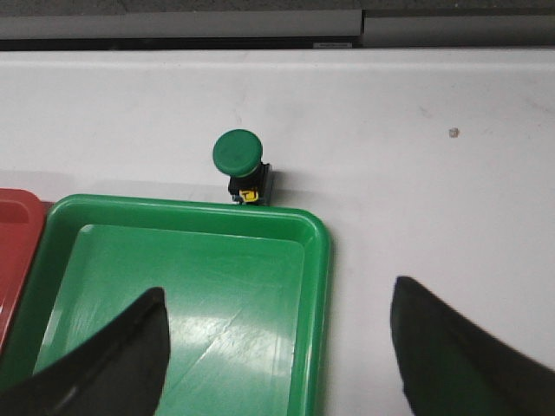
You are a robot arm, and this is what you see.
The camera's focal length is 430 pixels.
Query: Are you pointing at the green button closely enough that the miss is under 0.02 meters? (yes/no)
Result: no
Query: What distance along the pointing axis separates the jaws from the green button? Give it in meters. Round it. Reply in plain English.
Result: Close to 0.21 meters.
